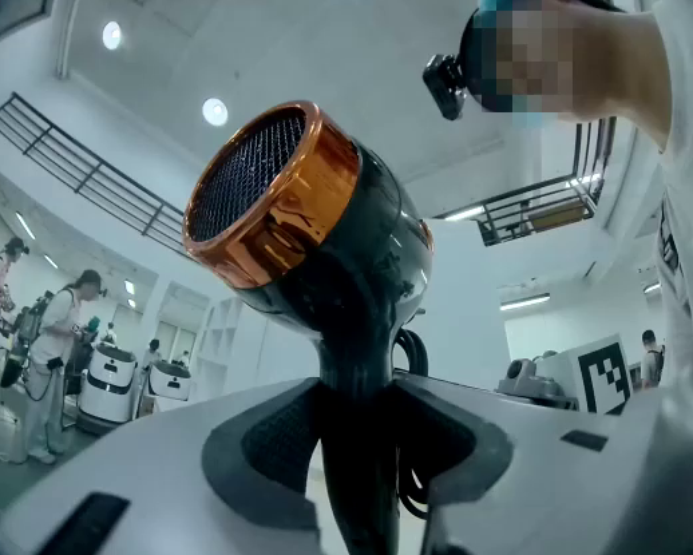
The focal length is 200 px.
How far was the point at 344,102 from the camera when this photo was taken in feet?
9.912

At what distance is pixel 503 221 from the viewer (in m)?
2.794

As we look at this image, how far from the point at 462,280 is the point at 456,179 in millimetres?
4529

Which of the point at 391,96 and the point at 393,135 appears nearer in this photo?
the point at 391,96

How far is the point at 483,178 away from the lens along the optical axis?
13.029 feet

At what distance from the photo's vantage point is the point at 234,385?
1319mm

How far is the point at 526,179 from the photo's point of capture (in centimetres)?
355.3

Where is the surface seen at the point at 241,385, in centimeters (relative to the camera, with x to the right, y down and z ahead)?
(-81.8, 83.7, 135.9)

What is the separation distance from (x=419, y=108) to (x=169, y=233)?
5221mm

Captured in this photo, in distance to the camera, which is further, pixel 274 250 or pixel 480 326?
pixel 480 326

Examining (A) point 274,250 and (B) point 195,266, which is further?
(B) point 195,266

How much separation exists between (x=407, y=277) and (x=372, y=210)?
0.104ft

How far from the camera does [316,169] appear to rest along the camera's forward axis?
2.44 inches

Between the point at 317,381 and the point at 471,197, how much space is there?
5.780 metres

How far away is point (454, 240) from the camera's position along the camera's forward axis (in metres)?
0.960

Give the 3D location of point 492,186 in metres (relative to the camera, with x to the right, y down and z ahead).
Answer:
(3.592, -2.268, 4.075)

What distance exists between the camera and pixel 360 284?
0.247ft
